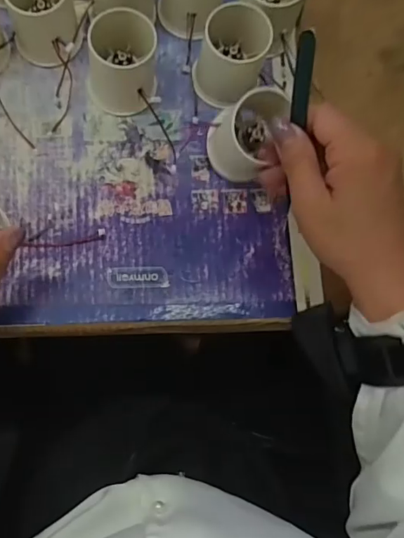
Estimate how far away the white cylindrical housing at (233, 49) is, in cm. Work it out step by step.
Endpoints: (249, 3), (214, 107)
Real size ≈ 8.8 cm
Size in pixels = √((249 − 214)² + (107 − 3)²) = 110 px
Focal length ≈ 460 px
Distance from the camera = focal length × real size ÷ size in pixels = 460 × 8.8 ÷ 110 = 36.8 cm
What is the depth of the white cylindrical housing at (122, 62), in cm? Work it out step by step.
Endpoints: (122, 7), (122, 116)
Real size ≈ 8.6 cm
Size in pixels = 116 − 7 = 109 px
Distance from the camera = focal length × real size ÷ size in pixels = 460 × 8.6 ÷ 109 = 36.3 cm
